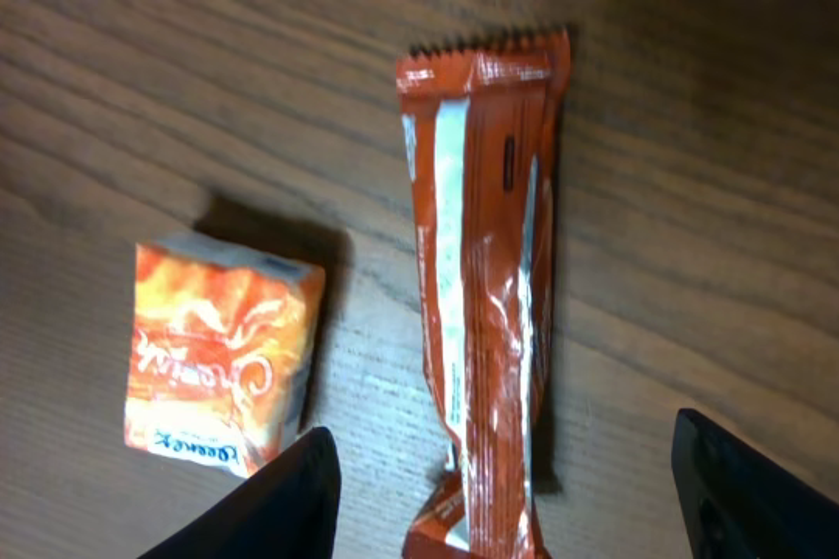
approach-axis distance from the gripper tips to the orange packet at [227, 297] (m) = 0.058
the orange packet at [227, 297] left-right offset relative to the gripper (m; use signs: + is right) = -0.077
required vertical end effector shift to the orange packet at [227, 297], wrist frame (m; use signs: + is up) = +0.005
